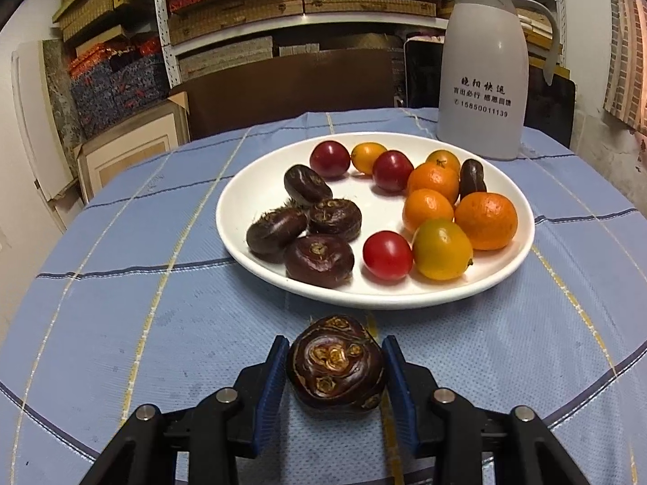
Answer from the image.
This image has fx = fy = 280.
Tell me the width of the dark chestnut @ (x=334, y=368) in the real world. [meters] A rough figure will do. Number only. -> 0.04
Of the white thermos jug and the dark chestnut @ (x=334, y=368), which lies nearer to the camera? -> dark chestnut
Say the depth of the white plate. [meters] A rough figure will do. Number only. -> 0.24
